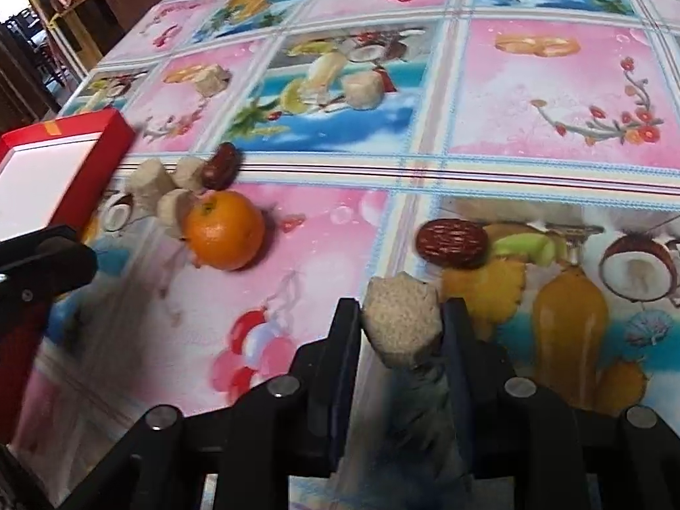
Were the photo reflected across its horizontal midline, where would the red date end up, right or left?
right
Turning the image 90 degrees counterclockwise, in which half would the red date land, top or bottom?
top
